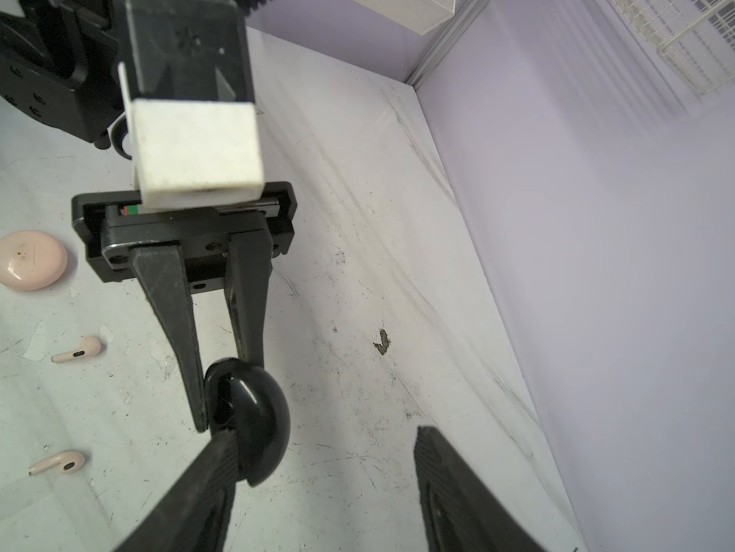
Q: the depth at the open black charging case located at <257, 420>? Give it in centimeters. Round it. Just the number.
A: 13
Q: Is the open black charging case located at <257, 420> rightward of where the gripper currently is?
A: no
